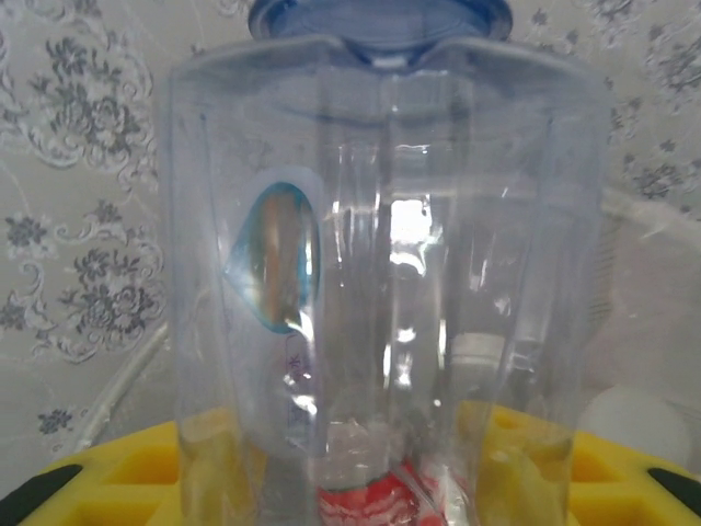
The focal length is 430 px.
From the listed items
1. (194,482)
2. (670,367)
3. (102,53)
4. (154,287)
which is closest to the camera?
(194,482)

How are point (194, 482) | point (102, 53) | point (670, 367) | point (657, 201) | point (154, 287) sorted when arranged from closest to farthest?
1. point (194, 482)
2. point (670, 367)
3. point (102, 53)
4. point (154, 287)
5. point (657, 201)

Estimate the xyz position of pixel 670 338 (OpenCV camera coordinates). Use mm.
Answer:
(113, 27, 152)

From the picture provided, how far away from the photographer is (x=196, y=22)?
21.3 cm

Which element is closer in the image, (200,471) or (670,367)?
(200,471)

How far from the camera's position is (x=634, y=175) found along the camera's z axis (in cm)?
44.4

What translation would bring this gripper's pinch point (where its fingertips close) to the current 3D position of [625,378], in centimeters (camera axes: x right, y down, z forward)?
(11.5, 1.5, 9.1)

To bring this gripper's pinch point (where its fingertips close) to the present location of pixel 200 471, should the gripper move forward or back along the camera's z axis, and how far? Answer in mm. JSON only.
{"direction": "back", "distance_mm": 31}

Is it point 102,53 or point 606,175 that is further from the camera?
point 606,175

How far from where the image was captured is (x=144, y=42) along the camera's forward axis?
19.4cm

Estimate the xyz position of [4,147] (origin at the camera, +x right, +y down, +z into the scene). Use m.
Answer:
(-0.132, -0.044, 0.160)

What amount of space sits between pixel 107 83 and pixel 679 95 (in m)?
0.429

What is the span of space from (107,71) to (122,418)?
0.148 m

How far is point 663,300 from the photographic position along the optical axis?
0.490ft

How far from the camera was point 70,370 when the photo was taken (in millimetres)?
195

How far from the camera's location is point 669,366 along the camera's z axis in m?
0.159

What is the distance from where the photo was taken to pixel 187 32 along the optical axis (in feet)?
0.691

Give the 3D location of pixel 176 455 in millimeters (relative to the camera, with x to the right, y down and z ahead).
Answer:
(-29, 32, 70)

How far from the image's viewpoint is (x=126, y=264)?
8.19 inches

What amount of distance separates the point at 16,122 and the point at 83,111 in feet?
0.082

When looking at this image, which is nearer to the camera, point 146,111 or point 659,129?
point 146,111

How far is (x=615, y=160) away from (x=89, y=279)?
0.475m

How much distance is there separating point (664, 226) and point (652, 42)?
0.294 m

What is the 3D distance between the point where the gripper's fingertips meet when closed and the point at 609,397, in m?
0.152

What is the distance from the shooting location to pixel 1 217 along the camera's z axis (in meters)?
0.163

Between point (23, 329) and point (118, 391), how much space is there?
0.047 metres

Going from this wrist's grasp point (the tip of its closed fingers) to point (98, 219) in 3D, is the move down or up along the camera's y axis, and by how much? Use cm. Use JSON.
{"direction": "up", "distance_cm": 5.5}
